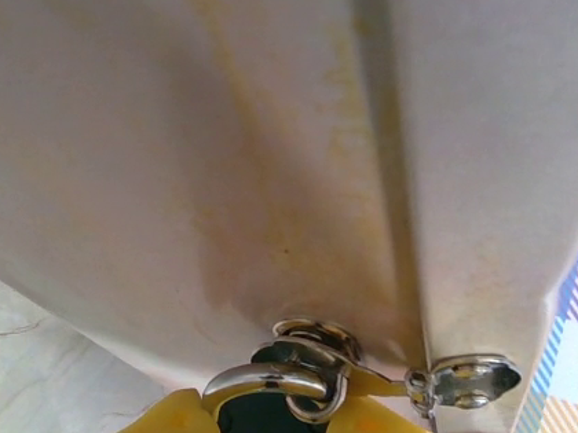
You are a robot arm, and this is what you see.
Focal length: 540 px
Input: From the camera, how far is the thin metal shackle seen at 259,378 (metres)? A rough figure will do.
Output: 0.08
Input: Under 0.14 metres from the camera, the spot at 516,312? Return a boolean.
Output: True
